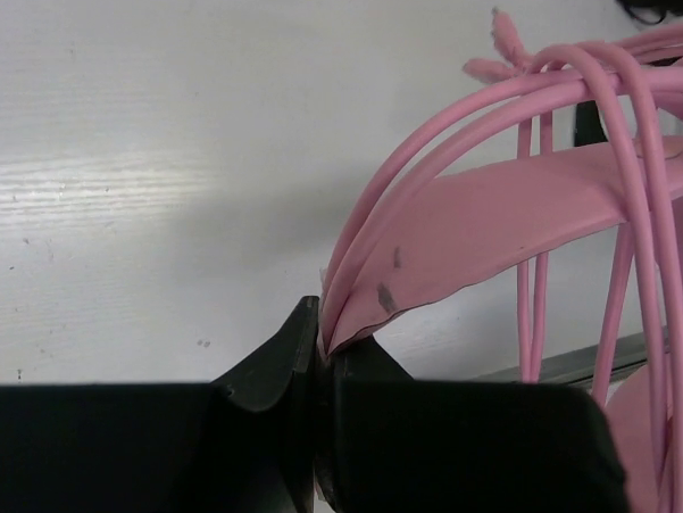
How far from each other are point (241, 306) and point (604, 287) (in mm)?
367

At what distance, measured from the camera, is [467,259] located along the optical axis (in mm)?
99

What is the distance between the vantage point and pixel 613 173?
10.0cm

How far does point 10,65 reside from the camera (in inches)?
10.91

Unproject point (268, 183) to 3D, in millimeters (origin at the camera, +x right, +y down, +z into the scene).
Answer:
(-54, -54, 335)

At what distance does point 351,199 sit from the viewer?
1.174 ft

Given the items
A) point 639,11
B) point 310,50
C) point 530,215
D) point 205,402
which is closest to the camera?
point 205,402

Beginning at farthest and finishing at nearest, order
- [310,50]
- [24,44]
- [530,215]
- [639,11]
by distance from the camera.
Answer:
1. [639,11]
2. [310,50]
3. [24,44]
4. [530,215]

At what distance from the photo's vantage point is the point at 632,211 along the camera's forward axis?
95mm

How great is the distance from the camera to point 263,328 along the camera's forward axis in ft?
1.132

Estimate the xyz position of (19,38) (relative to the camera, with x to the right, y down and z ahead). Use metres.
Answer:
(-0.198, -0.134, 0.277)

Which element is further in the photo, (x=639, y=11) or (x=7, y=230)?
(x=639, y=11)

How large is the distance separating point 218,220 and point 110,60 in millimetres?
124

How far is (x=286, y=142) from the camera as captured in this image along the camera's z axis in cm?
33.6

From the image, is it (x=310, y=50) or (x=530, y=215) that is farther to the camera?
(x=310, y=50)

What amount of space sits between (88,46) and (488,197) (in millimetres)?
296

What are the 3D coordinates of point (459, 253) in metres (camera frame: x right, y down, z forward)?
(0.027, -0.001, 0.101)

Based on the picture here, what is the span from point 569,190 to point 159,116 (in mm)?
283

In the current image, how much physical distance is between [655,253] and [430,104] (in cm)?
30.1

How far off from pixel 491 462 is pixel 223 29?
346 mm

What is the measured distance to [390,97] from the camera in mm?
359

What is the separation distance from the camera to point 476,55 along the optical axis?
0.380m

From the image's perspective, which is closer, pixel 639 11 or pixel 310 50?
pixel 310 50
